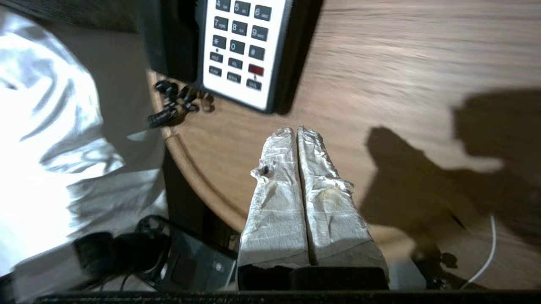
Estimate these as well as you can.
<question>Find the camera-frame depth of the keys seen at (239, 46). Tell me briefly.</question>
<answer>8.4 in.</answer>
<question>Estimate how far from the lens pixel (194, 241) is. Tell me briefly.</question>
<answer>Maybe 22.2 in.</answer>
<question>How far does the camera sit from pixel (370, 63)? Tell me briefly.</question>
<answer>The camera is 7.9 in from pixel (370, 63).</answer>
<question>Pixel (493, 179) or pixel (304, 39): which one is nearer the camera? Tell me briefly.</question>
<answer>Pixel (493, 179), by the look of it.</answer>
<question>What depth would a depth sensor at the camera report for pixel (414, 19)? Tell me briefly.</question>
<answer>Approximately 7.1 in.</answer>
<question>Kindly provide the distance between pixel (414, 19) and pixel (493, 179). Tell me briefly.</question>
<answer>They're about 4.7 in apart.</answer>
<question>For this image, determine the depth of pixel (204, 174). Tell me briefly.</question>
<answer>12.4 in or so.</answer>
